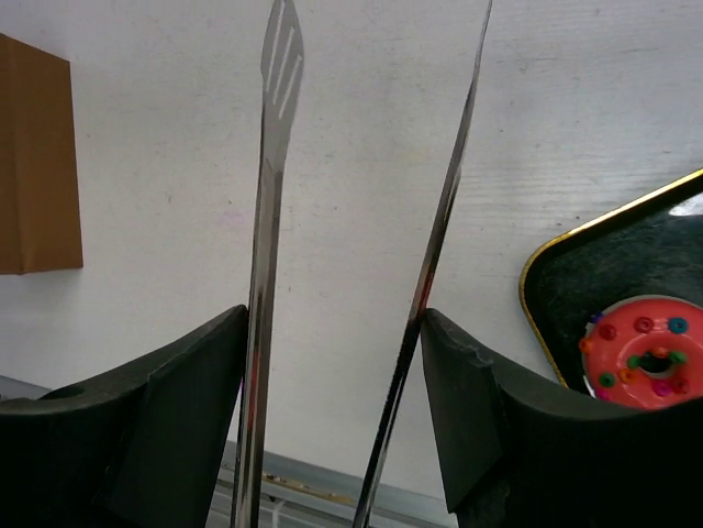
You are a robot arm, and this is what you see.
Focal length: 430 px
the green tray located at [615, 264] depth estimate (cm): 24.3
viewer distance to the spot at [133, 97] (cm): 39.5
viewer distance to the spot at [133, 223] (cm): 40.0
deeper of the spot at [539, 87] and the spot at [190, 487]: spot at [539, 87]
